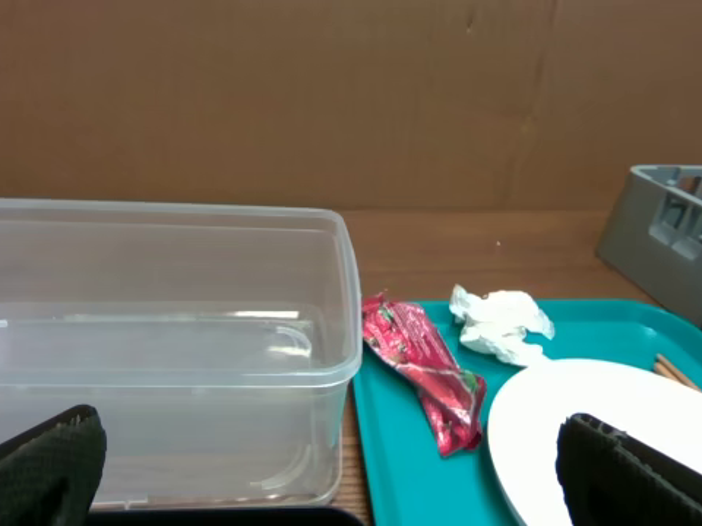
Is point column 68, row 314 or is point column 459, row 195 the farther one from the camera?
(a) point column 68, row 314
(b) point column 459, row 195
(b) point column 459, row 195
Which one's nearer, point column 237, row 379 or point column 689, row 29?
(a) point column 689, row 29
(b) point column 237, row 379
(b) point column 237, row 379
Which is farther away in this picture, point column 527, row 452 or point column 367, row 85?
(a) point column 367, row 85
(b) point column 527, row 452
(a) point column 367, row 85
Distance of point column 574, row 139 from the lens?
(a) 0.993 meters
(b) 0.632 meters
(b) 0.632 meters
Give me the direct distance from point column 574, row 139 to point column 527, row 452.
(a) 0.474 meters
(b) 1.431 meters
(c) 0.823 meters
(a) 0.474 meters
